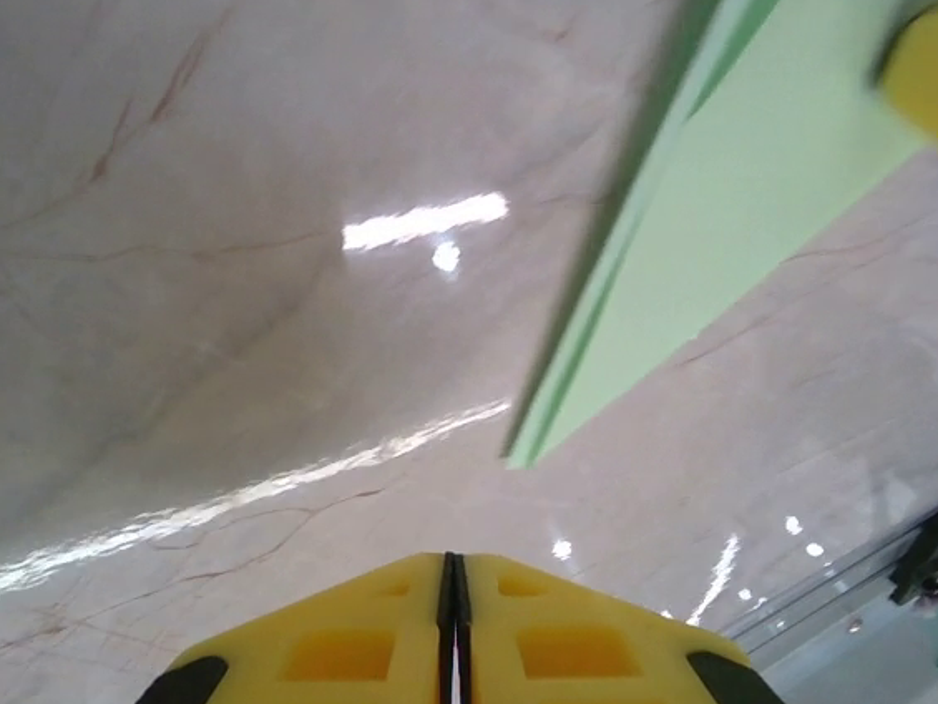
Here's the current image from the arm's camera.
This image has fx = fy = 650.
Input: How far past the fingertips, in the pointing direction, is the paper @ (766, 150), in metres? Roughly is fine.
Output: 0.05
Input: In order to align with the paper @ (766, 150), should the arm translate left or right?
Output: right
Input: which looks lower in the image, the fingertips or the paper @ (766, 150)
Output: the fingertips
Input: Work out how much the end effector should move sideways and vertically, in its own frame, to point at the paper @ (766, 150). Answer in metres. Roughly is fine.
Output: 0.05 right; 0.05 up
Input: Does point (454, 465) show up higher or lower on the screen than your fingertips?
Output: higher
